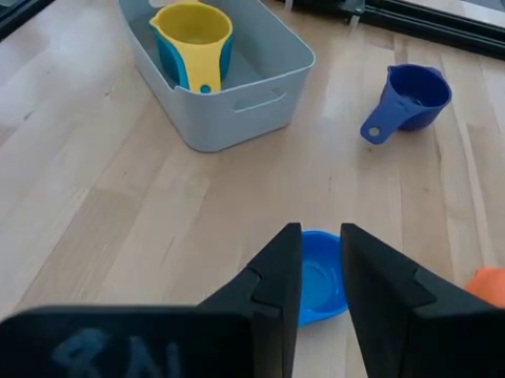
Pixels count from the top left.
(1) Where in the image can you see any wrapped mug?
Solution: No wrapped mug in view, so I can't say.
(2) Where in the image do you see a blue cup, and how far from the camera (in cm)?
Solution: (316, 275), 26.9 cm
